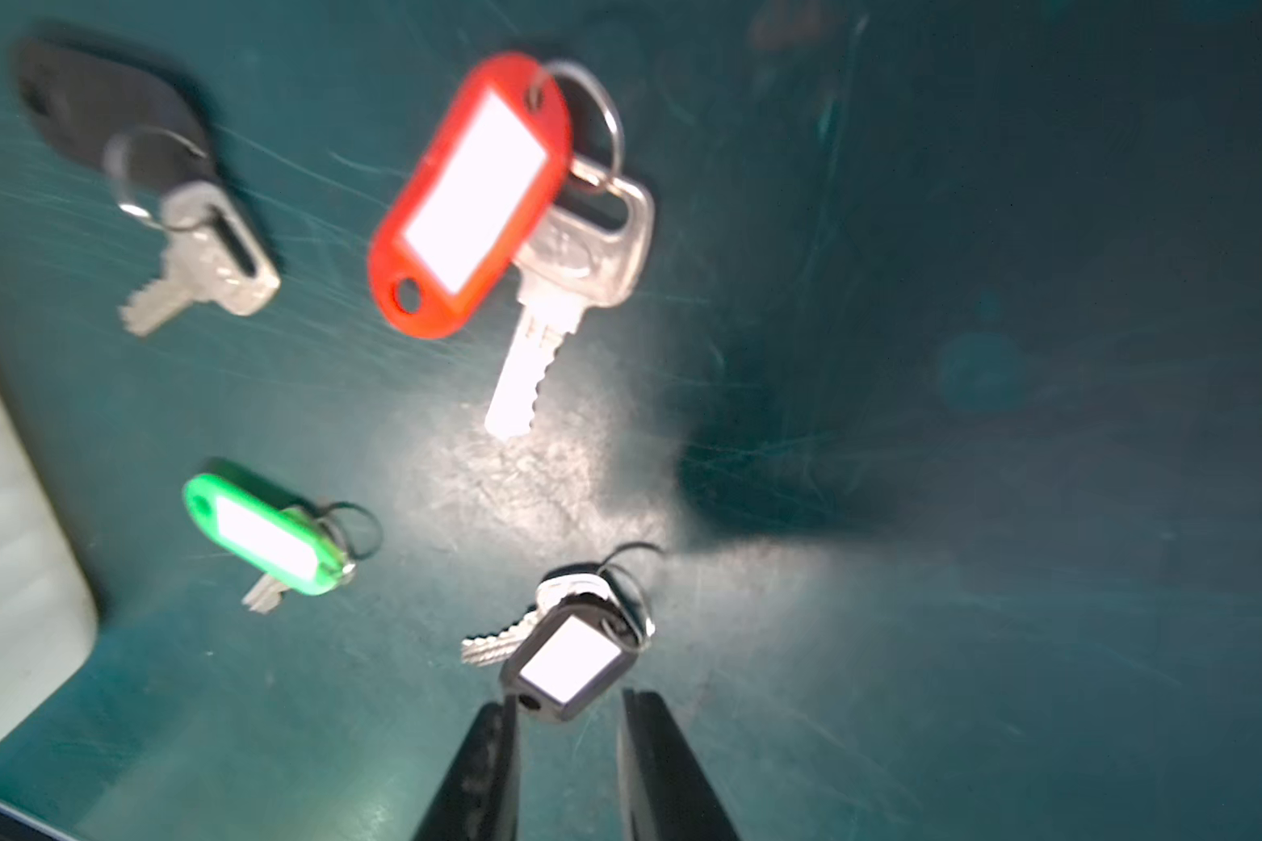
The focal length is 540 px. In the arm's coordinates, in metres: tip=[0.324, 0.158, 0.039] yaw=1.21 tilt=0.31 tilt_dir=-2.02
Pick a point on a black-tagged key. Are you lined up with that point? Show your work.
Black-tagged key: at (570, 664)
Going straight down, the gripper lands at: (626, 619)
Gap right in the image ≈ -0.013 m
Gap up in the image ≈ -0.017 m
Image right, in the arm's axes = (cos(yaw), sin(yaw)) = (cos(1.21), sin(1.21)) = (0.353, 0.936)
Image up, in the arm's axes = (-sin(yaw), cos(yaw)) = (-0.936, 0.353)
Move = gap right × image right + gap up × image up = -0.013 × (0.353, 0.936) + (-0.017) × (-0.936, 0.353) = (0.011, -0.018) m
Target = tip + move = (0.324, 0.158) + (0.011, -0.018) = (0.335, 0.140) m
Distance to move = √(0.011² + (-0.018)²) = 0.021 m
Lined up (within 0.02 m)? 0.021 ≥ 0.02, so no
